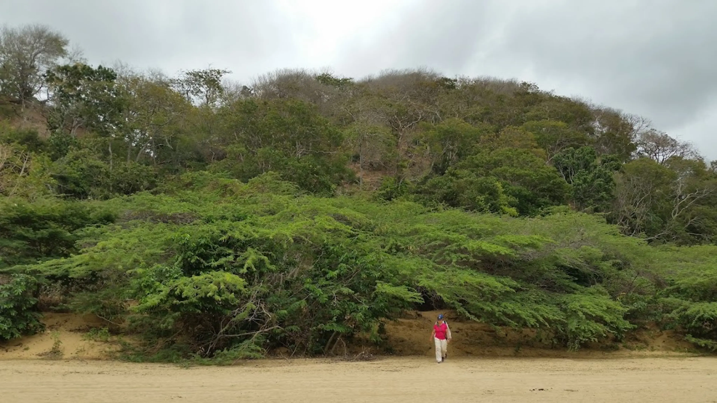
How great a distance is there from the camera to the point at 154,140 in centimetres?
3488

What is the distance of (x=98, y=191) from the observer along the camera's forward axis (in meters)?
25.1

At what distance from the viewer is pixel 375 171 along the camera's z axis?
39031mm

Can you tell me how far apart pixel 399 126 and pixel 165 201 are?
86.4 feet

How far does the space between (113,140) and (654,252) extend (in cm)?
3024

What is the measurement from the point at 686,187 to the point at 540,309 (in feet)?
87.6

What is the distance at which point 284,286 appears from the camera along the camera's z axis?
14.7m

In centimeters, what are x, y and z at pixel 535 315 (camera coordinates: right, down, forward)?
(509, 326, 1436)

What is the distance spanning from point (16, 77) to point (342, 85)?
2618 cm

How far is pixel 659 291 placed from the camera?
18.3m

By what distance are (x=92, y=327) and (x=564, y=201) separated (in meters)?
26.0

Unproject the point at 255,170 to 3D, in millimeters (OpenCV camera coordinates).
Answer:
(-5671, -1716, 27469)

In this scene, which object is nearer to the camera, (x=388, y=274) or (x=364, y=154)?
(x=388, y=274)

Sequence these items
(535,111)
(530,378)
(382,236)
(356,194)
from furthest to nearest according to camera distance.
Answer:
(535,111) > (356,194) > (382,236) > (530,378)

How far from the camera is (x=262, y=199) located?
1908 centimetres

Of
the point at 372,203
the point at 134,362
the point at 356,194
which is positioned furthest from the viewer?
the point at 356,194

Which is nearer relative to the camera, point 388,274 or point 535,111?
point 388,274

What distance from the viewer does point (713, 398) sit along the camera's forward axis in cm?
913

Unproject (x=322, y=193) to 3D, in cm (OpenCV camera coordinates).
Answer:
(-193, -42, 2667)

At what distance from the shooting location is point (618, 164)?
34469 mm

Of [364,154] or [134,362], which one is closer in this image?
[134,362]

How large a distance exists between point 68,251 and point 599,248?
17923 millimetres

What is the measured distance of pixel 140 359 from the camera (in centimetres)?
1347
